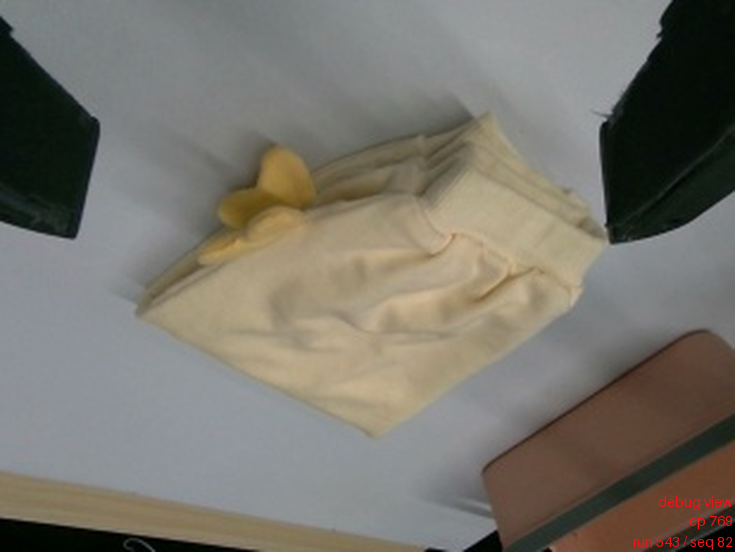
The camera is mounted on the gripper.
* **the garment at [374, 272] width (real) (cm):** 18.5
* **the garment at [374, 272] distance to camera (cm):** 21.8
